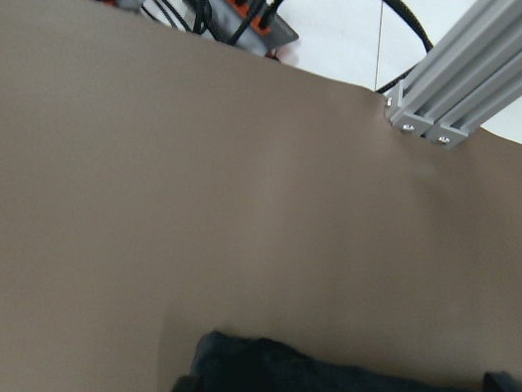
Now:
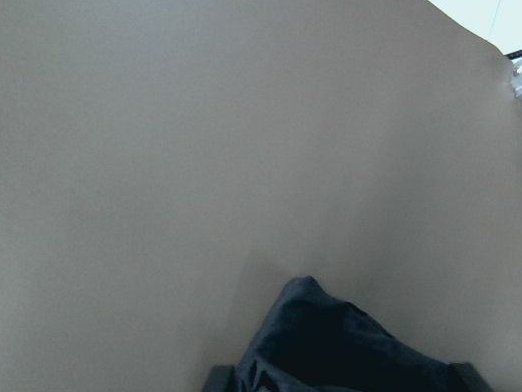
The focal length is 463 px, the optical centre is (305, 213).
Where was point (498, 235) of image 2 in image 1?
[404, 254]
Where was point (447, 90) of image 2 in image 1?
[327, 139]
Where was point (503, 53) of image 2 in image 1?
[374, 90]
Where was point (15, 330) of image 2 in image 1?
out of view
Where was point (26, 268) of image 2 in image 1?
out of view
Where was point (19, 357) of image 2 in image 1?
out of view
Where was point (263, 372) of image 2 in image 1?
out of view
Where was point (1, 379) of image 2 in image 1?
out of view
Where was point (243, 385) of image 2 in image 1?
out of view
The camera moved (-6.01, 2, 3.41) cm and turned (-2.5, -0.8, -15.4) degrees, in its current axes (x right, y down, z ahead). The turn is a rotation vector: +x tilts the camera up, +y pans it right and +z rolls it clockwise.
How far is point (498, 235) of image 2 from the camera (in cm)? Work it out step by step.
Match in image 1: (404, 254)
Lens distortion: small
Corrected for the turn = (404, 254) rotated by (2.5, 0.8, 15.4) degrees = (399, 260)
Shift in x = 399 - 498 = -99 px
Pixels from centre = 399 - 305 = 94 px
Depth = (focal length · move right - pixels from centre · move ahead) / shift = (463 · (-6.01) - 94 · 3.41) / (-99) = (-2782.63 - 320.54) / (-99) = -3103.17 / (-99) = 31.3 cm
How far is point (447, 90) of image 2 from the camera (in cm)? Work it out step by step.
Match in image 1: (327, 139)
Lens distortion: small
Corrected for the turn = (327, 139) rotated by (2.5, 0.8, 15.4) degrees = (355, 128)
Shift in x = 355 - 447 = -92 px
Pixels from centre = 355 - 305 = 50 px
Depth = (focal length · move right - pixels from centre · move ahead) / shift = (463 · (-6.01) - 50 · 3.41) / (-92) = (-2782.63 - 170.5) / (-92) = -2953.13 / (-92) = 32.1 cm
